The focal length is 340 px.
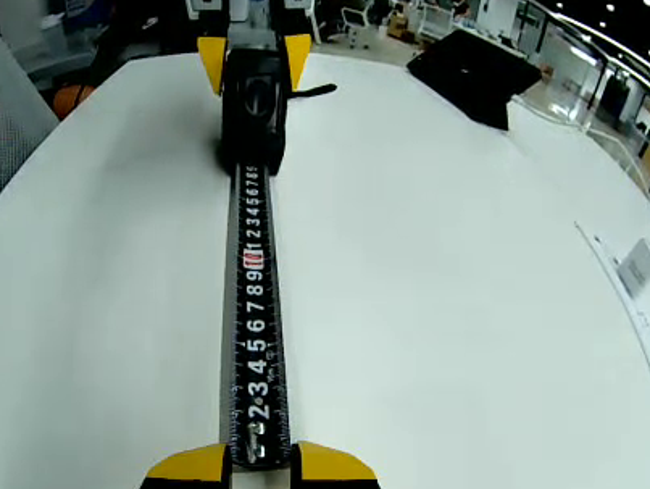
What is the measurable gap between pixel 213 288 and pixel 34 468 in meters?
0.134

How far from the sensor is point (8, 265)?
15.3cm

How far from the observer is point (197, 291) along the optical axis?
171 mm

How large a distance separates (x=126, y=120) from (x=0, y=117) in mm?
153

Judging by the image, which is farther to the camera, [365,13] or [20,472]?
[365,13]

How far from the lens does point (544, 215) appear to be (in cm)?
31.1

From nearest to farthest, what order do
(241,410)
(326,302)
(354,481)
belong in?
(354,481)
(241,410)
(326,302)

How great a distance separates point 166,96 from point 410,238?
0.326 m

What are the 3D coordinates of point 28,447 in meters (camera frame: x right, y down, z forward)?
(-0.131, 0.091, 0.089)

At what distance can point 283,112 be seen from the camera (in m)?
0.228

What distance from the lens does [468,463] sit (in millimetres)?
132

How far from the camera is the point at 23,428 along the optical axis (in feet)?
0.309

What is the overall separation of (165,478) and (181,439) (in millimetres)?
60

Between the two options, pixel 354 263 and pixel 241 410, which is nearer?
pixel 241 410

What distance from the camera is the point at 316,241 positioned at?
21.4 centimetres

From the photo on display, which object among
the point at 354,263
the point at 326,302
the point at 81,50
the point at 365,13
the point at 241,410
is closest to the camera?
the point at 241,410

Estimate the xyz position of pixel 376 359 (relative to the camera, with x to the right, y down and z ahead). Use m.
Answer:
(0.027, 0.057, 0.164)

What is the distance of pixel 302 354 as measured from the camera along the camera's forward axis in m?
0.158

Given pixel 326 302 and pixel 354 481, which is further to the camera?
pixel 326 302

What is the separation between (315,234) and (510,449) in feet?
0.573

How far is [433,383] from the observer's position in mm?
160

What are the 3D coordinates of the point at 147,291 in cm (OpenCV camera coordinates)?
(-9.5, 2.4, 16.4)

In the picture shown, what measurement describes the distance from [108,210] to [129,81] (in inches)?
12.43
